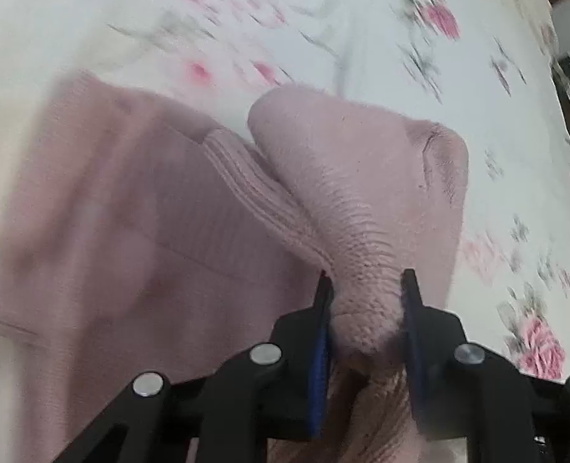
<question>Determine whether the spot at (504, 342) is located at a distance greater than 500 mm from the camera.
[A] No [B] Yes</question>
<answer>[A]</answer>
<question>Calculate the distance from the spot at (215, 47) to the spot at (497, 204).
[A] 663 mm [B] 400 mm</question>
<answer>[B]</answer>
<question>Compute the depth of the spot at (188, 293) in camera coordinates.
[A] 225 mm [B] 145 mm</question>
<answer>[A]</answer>
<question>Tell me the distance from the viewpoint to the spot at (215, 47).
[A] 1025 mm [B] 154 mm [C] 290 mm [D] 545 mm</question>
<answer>[C]</answer>
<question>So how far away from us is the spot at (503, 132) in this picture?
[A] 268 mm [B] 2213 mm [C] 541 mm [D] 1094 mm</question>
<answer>[C]</answer>
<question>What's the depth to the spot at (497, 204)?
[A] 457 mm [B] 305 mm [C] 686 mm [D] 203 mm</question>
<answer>[A]</answer>
